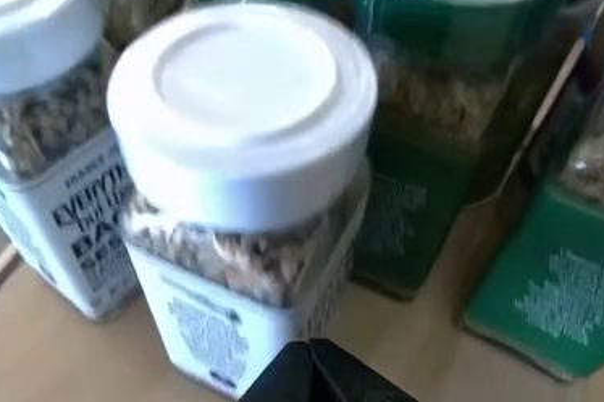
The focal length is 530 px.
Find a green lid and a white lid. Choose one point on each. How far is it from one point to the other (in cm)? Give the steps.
Green lid: at (464, 21), depth: about 9.9 cm
White lid: at (241, 91), depth: about 8.7 cm
Offset in the image plane: about 4.6 cm
Depth offset = 9.9 - 8.7 = 1.2 cm
Straight-line distance = sqrt(offset in the image plane^2 + depth offset^2) = sqrt(4.6^2 + 1.2^2) = 4.8 cm
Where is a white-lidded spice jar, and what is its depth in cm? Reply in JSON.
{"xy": [4, 55], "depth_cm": 10.0}
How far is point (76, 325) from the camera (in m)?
0.18
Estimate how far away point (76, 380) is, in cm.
17.0
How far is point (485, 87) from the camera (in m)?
0.11
